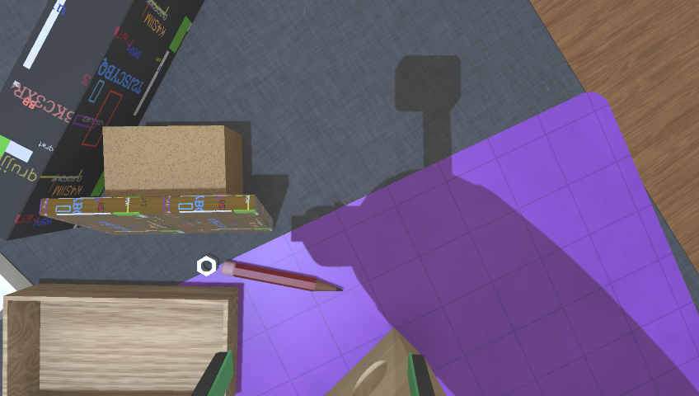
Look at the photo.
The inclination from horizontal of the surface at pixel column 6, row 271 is 90 degrees.
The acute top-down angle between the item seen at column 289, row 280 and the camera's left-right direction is 12 degrees.
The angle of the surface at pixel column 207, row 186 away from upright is 90 degrees.
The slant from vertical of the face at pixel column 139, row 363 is 90 degrees.
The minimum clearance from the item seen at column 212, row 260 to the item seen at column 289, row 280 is 4 millimeters.
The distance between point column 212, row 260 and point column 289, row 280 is 58 millimeters.
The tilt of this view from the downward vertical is 4 degrees.
